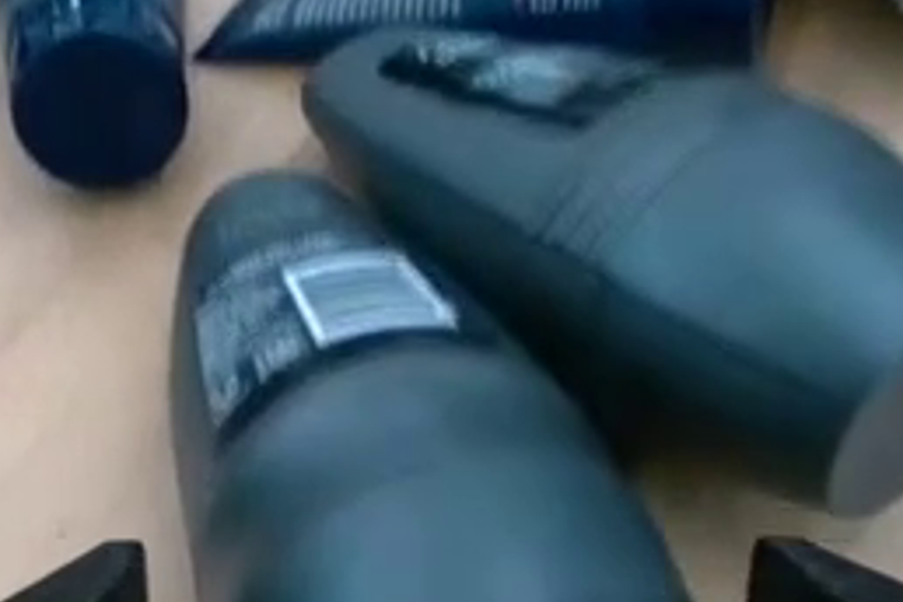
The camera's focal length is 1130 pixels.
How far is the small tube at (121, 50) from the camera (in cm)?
18.4
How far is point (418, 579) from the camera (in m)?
0.09
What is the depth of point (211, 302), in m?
0.13
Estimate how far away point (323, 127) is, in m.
0.17
